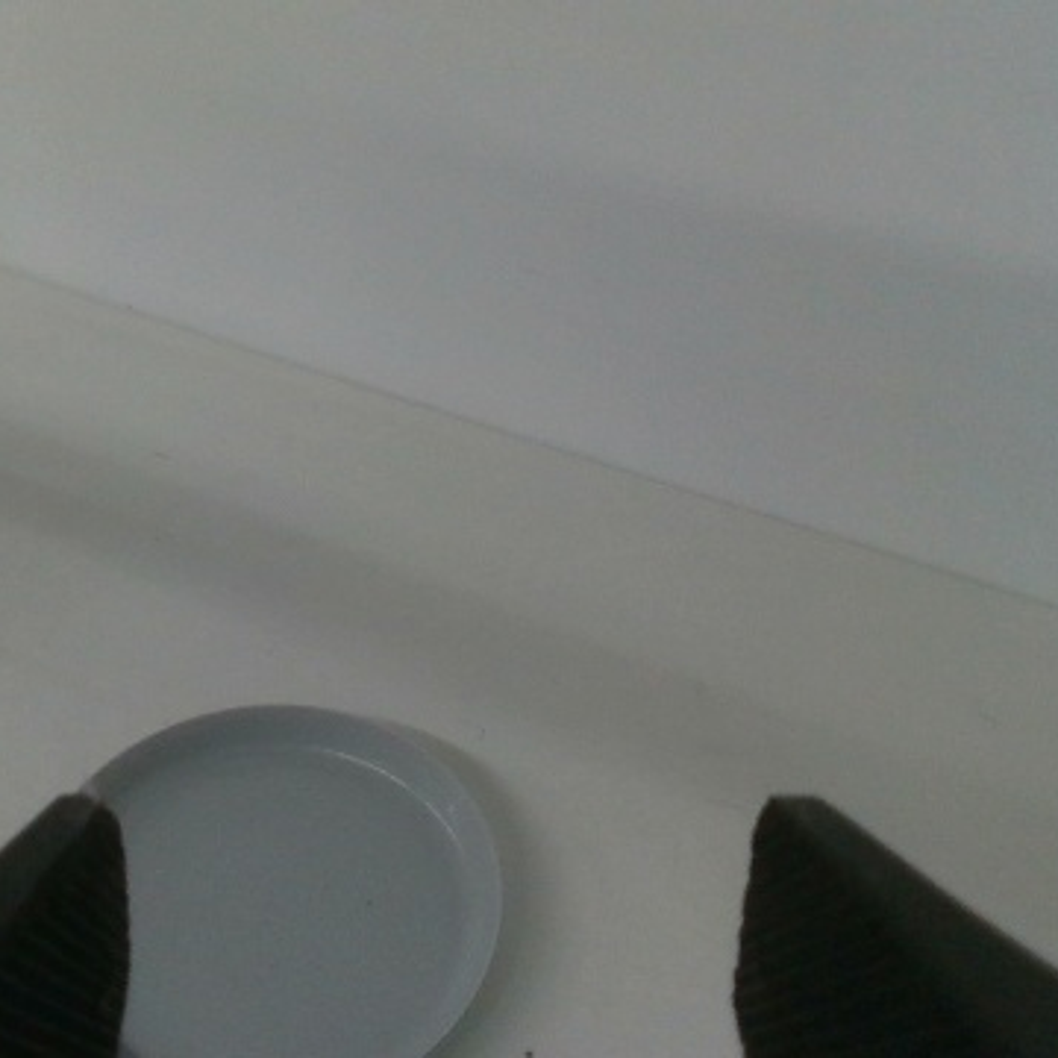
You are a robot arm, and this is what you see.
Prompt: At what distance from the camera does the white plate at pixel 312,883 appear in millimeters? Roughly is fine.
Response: Roughly 528 mm from the viewpoint.

